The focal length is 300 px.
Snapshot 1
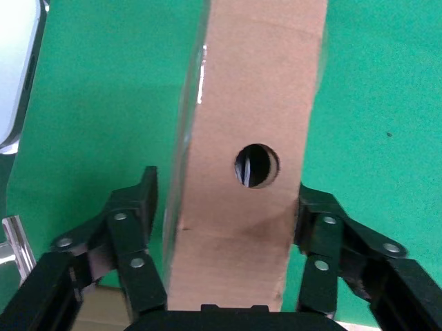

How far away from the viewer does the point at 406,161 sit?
Somewhere near 16.4 in.
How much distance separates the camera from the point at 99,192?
Somewhere near 14.8 in.
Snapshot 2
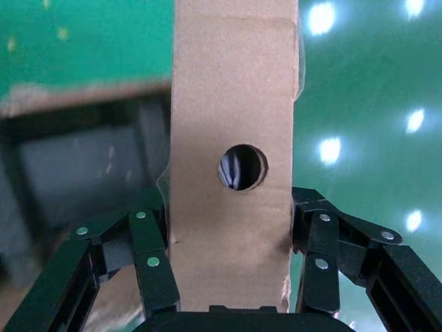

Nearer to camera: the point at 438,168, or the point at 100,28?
The point at 100,28 is nearer.
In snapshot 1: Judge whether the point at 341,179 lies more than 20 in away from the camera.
Nope
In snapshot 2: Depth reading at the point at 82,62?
It's about 20.0 in away.
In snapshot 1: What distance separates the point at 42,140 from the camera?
Looks like 14.4 in.
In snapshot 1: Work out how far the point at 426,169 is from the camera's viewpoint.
16.5 in from the camera.
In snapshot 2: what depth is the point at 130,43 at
About 20.8 in from the camera.
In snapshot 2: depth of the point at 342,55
Close to 26.8 in.
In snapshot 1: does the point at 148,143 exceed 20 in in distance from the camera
Nope
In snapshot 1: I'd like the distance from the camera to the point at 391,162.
The point at 391,162 sits about 16.3 in away.
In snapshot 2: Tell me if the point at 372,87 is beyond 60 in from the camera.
Nope
